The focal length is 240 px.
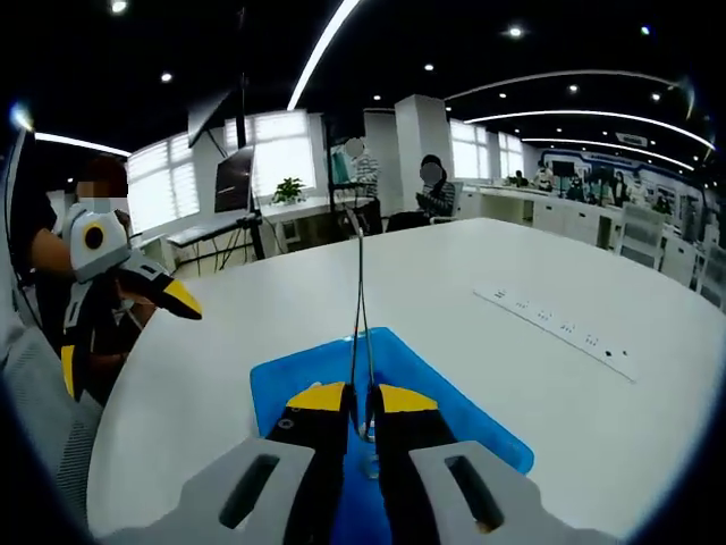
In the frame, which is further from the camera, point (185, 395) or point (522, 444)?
point (185, 395)

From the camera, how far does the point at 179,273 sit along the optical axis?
3.196m

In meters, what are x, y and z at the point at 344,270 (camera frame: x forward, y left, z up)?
(0.490, 0.041, 0.013)

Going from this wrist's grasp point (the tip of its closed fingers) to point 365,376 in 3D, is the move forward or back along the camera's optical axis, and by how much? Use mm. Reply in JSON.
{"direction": "forward", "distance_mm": 80}

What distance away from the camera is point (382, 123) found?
4089mm

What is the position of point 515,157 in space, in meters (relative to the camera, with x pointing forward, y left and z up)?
(5.240, -4.349, 3.441)

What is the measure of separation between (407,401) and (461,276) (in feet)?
1.188

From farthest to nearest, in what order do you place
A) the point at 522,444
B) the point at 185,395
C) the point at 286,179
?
the point at 286,179, the point at 185,395, the point at 522,444

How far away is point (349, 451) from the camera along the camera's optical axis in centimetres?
13.9

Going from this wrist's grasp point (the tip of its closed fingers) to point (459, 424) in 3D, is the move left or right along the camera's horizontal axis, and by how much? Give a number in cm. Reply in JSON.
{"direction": "right", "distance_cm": 5.6}

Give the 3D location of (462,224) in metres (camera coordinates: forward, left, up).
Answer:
(0.843, -0.373, 0.201)

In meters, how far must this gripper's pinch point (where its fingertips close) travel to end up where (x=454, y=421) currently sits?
0.062

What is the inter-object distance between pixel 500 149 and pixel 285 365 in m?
7.015

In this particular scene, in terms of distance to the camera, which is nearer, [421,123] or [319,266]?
[319,266]

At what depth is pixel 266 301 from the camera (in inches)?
15.23

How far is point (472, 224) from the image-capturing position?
823 mm

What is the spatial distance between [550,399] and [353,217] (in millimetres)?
2228

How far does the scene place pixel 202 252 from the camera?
3.689 meters

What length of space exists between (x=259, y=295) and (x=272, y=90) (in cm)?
411.6

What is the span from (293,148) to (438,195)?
305.3cm

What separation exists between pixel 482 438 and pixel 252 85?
4.276 m

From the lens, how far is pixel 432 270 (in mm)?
446

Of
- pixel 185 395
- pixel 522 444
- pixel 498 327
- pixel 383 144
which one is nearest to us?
pixel 522 444

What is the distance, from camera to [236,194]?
0.697 metres

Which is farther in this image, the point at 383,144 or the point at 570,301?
the point at 383,144

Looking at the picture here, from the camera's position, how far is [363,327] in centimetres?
29.7

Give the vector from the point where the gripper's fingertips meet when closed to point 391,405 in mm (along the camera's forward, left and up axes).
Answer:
(-41, -7, 11)
